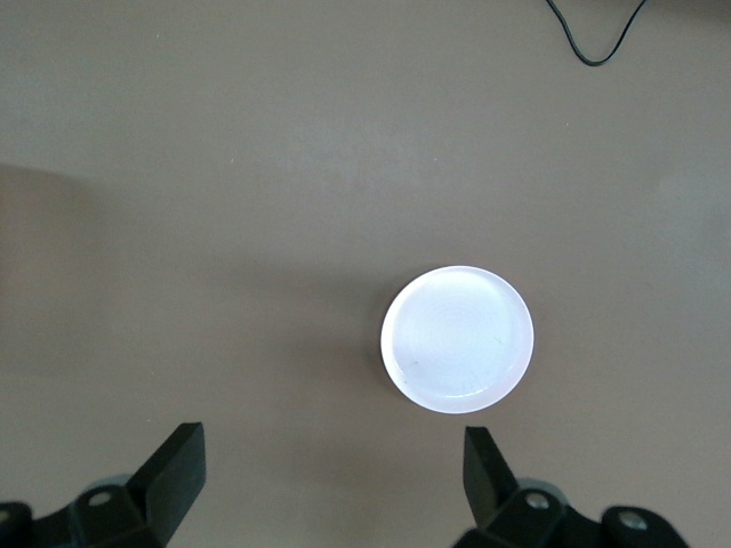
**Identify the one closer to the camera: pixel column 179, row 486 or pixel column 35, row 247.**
Pixel column 179, row 486

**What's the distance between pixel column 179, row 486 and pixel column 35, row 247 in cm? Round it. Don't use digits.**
Fifty-five centimetres

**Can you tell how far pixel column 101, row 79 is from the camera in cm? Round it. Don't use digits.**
Fifty-one centimetres

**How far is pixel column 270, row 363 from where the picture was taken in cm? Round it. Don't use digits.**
Fifty-six centimetres

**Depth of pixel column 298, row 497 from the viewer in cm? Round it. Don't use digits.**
Fifty-nine centimetres

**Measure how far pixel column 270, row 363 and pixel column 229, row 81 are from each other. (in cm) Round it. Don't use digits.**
Thirty-four centimetres

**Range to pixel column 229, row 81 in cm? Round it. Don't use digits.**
Fifty-one centimetres

